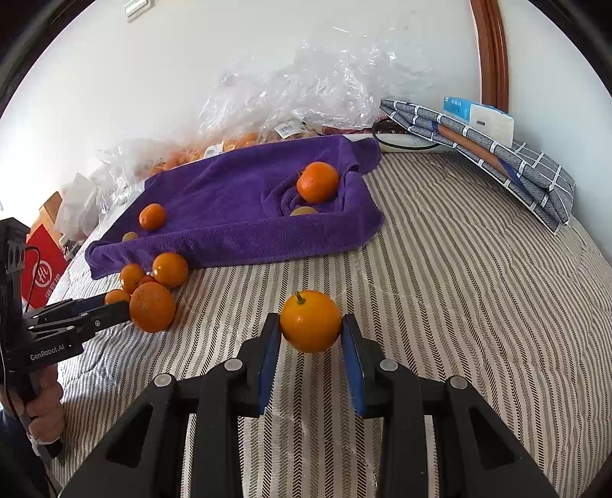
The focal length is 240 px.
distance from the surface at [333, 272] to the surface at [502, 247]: 6 inches.
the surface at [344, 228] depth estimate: 7 inches.
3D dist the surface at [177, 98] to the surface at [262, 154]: 13 inches.
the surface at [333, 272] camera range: 7 inches.
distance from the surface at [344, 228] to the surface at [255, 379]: 5 inches.
